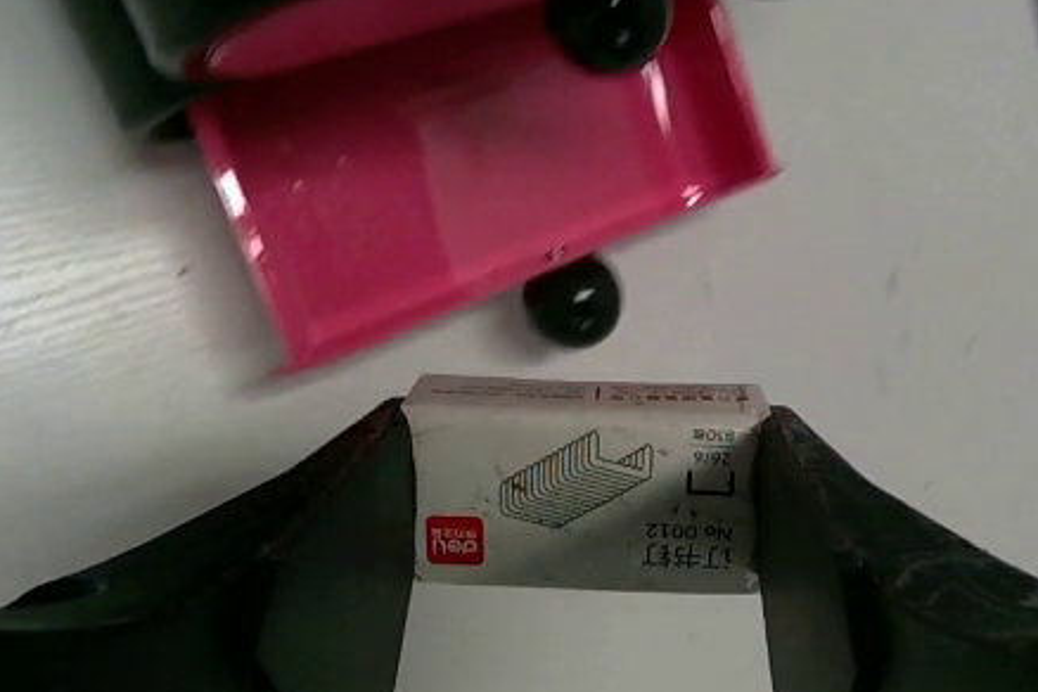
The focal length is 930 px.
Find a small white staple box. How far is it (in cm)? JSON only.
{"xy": [600, 487], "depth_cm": 13.8}
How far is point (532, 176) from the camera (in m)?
0.305
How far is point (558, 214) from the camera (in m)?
0.311
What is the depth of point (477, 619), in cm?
29.2
